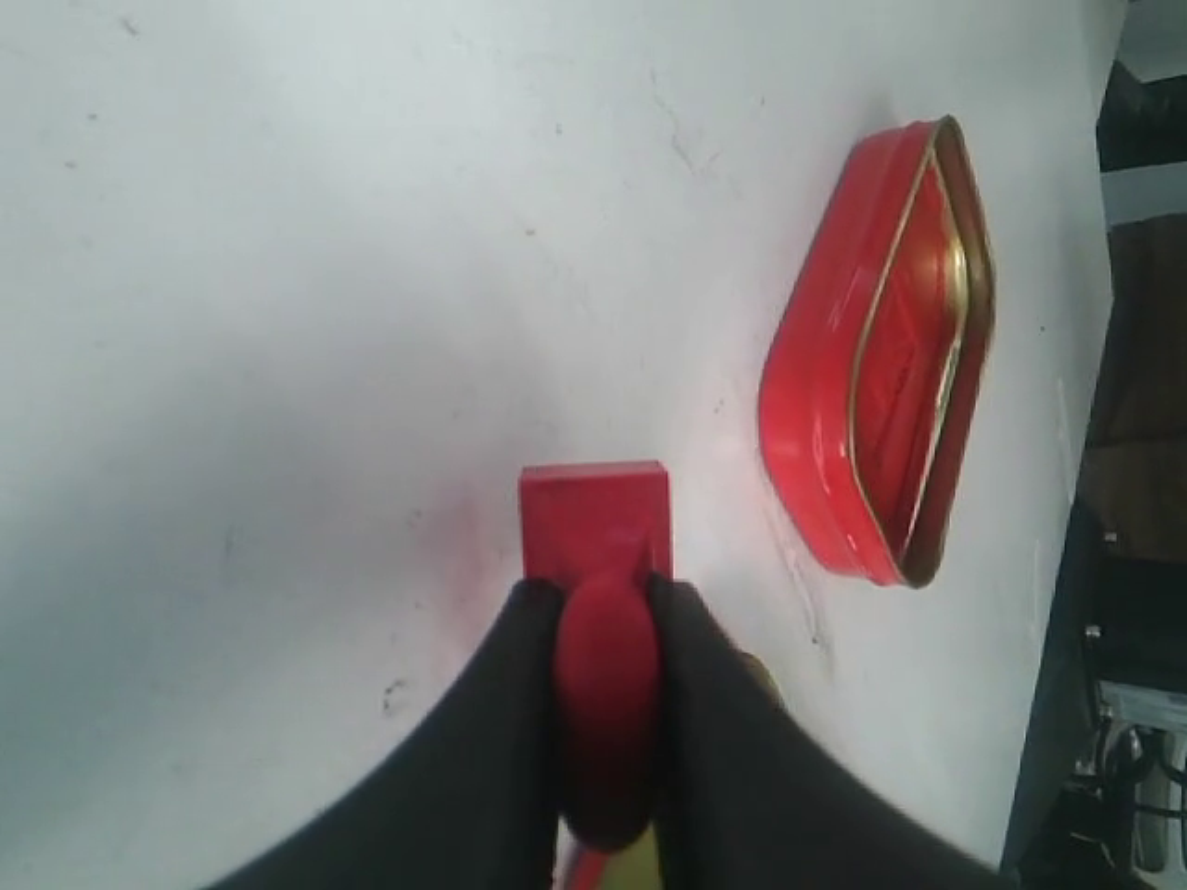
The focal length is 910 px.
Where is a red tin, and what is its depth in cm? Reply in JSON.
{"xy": [900, 193], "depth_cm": 23.8}
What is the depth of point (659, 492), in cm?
11.7
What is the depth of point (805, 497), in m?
0.22
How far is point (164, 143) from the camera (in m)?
0.10
